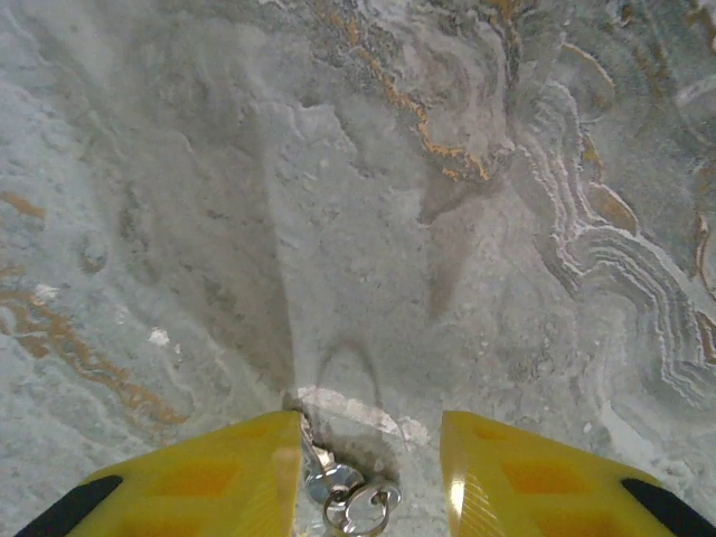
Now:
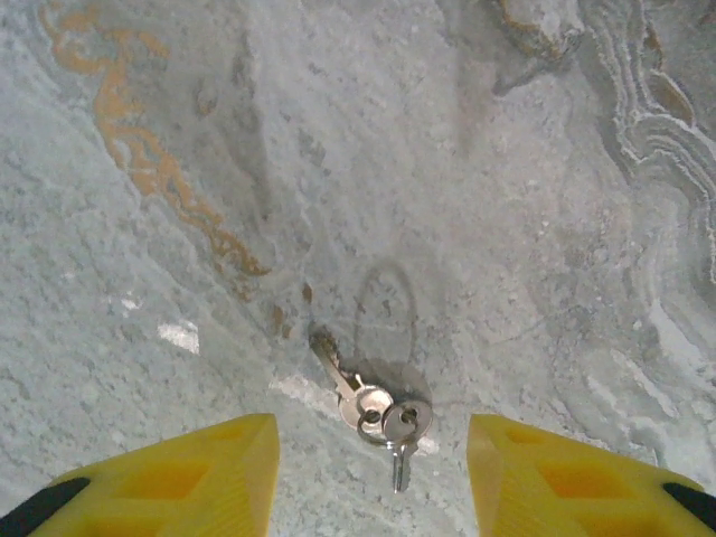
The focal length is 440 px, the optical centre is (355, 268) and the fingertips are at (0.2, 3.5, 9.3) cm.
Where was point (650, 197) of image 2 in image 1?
[595, 307]
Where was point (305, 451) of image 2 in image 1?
out of view
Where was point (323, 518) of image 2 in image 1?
out of view
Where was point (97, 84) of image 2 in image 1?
out of view
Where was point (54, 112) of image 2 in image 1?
out of view
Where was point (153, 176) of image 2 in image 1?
[45, 338]
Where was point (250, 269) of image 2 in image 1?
[166, 418]
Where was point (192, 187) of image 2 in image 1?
[91, 345]
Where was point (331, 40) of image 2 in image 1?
[230, 183]
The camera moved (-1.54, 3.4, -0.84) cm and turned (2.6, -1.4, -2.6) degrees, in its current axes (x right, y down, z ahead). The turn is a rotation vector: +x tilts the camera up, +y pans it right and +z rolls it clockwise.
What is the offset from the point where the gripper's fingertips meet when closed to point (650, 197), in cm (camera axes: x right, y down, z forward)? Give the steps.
Same point in image 1: (595, 307)
Lens distortion: small
Without the rotation = (595, 307) rotated by (-2.6, 1.4, 2.6) degrees = (608, 339)
Parallax in y = 339 − 197 = 142 px
Pixels from centre = 339 − 268 = 71 px
Depth = (focal length × move down − pixels from centre × move ahead) ÷ parallax = (440 × 3.4 − 71 × (-0.84)) ÷ 142 = (1496 − (-59.64)) ÷ 142 = 1555.64 ÷ 142 = 11.0 cm
Right of the camera = (x − centre x) × depth ÷ focal length = (650 − 355) × 11.0 ÷ 440 = 7.4 cm
Down from the camera = (y − centre y) × depth ÷ focal length = (197 − 268) × 11.0 ÷ 440 = -1.8 cm
From the fingertips = (right, down, depth) − fingertips = (7.4, -1.8, 11.0) − (0.2, 3.5, 9.3) = (7.2, -5.3, 1.7) cm
Would the fingertips close on that exact spot? no
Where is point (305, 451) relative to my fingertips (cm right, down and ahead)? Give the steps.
Same point in image 1: out of view, so can't triangulate
Depth ≈ 11.6 cm
Right of the camera = (x − centre x) × depth ÷ focal length = (305 − 355) × 11.6 ÷ 440 = -1.3 cm
Down from the camera = (y − centre y) × depth ÷ focal length = (451 − 268) × 11.6 ÷ 440 = 4.8 cm
From the fingertips = (right, down, depth) − fingertips = (-1.3, 4.8, 11.6) − (0.2, 3.5, 9.3) = (-1.5, 1.3, 2.3) cm
Would the fingertips close on that exact spot? no
